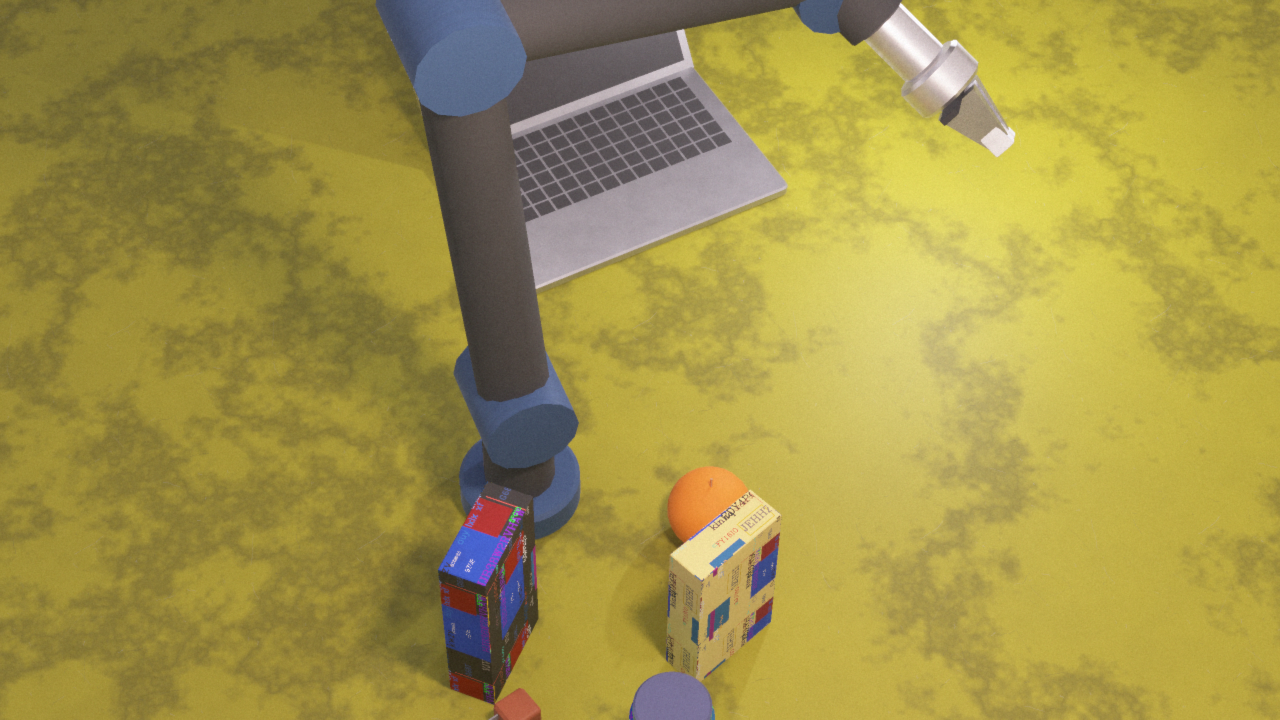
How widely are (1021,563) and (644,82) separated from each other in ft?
2.297

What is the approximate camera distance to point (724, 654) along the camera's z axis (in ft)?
6.486

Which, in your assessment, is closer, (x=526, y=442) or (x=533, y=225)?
(x=526, y=442)

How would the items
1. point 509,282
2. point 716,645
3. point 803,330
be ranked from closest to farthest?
point 509,282 → point 716,645 → point 803,330

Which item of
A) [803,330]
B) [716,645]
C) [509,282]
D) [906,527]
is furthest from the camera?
[803,330]

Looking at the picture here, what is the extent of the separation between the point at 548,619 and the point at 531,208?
19.25 inches

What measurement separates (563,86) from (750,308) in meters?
0.338

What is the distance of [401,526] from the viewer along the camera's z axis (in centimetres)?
207.6

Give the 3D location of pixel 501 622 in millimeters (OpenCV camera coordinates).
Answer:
(-116, 220, 1896)

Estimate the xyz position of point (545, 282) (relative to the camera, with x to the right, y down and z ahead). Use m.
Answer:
(-0.094, -0.077, 2.250)

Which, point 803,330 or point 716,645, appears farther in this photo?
point 803,330

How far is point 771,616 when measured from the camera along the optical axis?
200.7 cm

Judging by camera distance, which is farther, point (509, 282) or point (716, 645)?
point (716, 645)

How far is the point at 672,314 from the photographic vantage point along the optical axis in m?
2.241

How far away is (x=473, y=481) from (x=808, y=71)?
0.672m

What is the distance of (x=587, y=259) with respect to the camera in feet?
7.447

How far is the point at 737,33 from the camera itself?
2500 millimetres

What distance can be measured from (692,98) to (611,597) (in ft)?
2.075

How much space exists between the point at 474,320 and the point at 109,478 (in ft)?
1.506

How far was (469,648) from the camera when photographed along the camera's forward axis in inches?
74.79

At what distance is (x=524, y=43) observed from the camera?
1.651 m

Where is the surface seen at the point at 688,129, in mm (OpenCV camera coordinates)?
(51, -244, 2388)

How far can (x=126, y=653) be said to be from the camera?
6.519 ft
